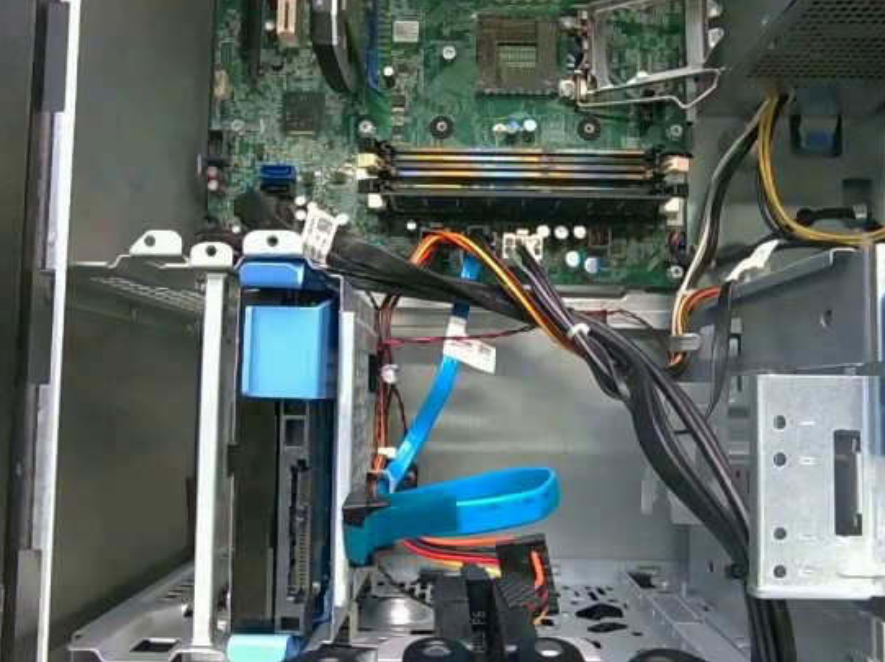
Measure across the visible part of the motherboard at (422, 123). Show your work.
Physical size ≈ 24.3 cm
Edge pixels: (211, 123), (687, 123)
Size in pixels = 687 − 211 = 476 px
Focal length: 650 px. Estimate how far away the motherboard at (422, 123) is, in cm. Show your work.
Depth = focal length × physical size / size in pixels = 650 × 24.3 / 476 = 33.2 cm
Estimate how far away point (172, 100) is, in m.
0.287
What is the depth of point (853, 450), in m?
0.174
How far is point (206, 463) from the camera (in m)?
0.186
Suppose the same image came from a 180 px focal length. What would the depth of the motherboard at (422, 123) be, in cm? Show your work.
Depth = focal length × physical size / size in pixels = 180 × 24.3 / 476 = 9.2 cm
